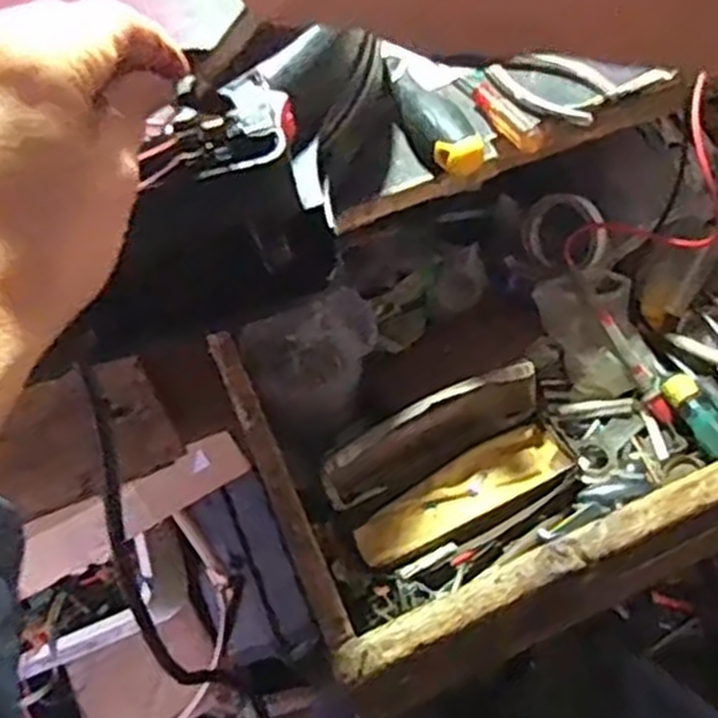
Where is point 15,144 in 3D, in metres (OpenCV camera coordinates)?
(-0.097, -0.061, 0.253)

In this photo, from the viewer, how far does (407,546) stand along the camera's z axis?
544 mm

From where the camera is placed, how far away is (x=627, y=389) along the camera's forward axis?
0.59m

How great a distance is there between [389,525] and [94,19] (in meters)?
0.36

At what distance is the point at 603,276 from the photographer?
1.958 ft

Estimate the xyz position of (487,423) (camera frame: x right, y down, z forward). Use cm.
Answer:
(8.6, 4.3, 57.3)

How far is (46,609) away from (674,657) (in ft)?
2.42

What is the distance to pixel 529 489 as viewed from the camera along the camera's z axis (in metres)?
0.55

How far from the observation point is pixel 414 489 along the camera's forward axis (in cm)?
56.5

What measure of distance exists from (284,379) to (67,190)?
1.057ft

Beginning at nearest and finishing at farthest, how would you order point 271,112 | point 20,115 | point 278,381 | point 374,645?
point 20,115
point 271,112
point 374,645
point 278,381

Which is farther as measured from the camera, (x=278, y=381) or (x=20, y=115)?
(x=278, y=381)

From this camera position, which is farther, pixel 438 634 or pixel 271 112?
pixel 438 634

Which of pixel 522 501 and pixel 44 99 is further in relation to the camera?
pixel 522 501

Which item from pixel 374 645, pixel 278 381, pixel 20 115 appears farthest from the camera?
pixel 278 381

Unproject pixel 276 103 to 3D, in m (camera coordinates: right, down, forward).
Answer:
(-0.034, -0.106, 0.364)

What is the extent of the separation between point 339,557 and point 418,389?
129mm

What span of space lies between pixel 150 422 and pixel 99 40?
0.35 meters

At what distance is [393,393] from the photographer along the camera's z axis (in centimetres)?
60.3

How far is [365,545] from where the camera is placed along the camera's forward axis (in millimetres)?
542

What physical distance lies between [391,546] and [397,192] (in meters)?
0.22

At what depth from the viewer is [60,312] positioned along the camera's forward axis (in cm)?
27.3

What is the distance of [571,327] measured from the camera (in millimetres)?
595
